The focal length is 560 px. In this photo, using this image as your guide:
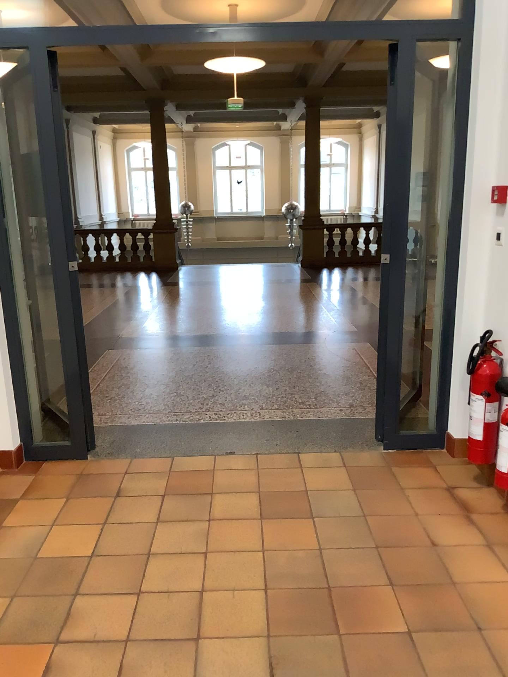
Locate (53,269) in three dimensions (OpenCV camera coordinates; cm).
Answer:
(-111, -34, 313)

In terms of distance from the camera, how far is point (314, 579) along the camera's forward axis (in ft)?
7.50

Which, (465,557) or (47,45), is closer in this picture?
(465,557)

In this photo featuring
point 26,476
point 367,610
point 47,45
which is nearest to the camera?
point 367,610

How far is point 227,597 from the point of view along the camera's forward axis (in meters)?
2.19

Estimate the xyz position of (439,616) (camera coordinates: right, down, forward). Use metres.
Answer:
(0.69, 1.06, 2.09)

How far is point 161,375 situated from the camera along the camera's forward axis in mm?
4859

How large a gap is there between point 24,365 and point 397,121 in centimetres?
252

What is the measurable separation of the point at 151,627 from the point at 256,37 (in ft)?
9.18

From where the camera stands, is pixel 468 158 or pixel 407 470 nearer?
pixel 468 158

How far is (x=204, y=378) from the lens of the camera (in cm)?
477

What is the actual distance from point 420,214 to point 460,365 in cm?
130

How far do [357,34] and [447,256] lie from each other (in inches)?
50.1

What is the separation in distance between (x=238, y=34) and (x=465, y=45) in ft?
3.82

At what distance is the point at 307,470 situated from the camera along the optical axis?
126 inches

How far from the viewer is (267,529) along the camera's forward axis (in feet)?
8.65

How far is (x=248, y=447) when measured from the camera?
11.5ft

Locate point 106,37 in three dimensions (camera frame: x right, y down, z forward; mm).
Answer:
(-763, -1526, 2920)

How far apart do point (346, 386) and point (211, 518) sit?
2.11m

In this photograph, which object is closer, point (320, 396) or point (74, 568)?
point (74, 568)

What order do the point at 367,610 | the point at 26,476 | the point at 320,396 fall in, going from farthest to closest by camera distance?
the point at 320,396
the point at 26,476
the point at 367,610

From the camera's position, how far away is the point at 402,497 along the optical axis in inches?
114

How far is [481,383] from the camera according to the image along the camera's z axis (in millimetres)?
2756
